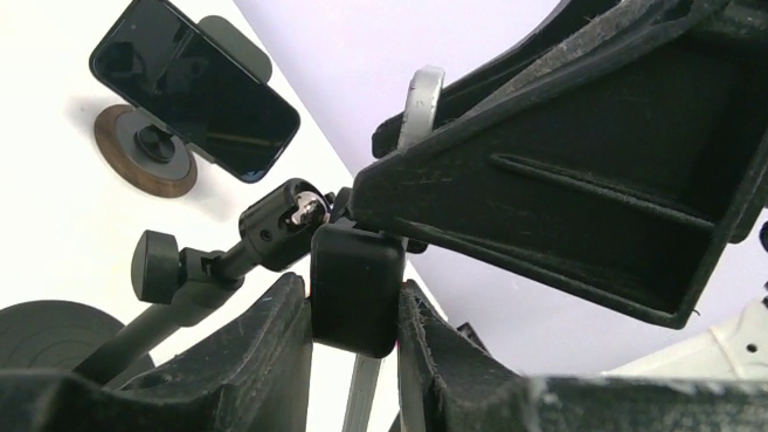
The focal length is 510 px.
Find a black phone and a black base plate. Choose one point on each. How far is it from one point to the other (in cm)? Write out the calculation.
Black phone: at (158, 63), depth: about 36.3 cm
Black base plate: at (41, 334), depth: about 27.1 cm
Gap across the image: about 17.7 cm
Depth gap = 36.3 - 27.1 = 9.2 cm
Straight-line distance = sqrt(gap across the image^2 + depth gap^2) = sqrt(17.7^2 + 9.2^2) = 19.9 cm
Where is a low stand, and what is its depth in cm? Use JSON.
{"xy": [145, 152], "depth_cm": 41.7}
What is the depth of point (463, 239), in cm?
12.4
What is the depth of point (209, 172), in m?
0.491
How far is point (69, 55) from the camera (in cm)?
42.5
